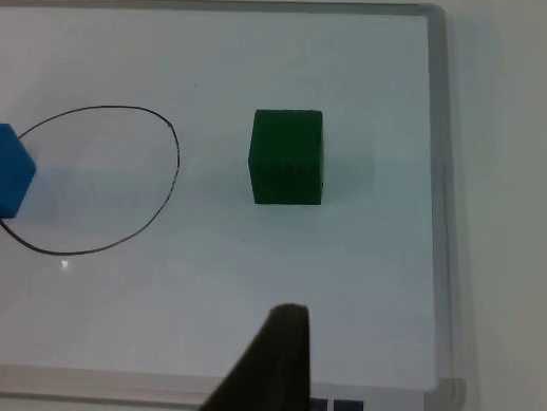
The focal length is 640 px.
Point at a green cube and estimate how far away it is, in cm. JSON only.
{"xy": [286, 157], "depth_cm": 43.5}
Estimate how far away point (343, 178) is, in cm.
48.9
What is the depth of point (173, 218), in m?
0.470
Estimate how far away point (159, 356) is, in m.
0.402
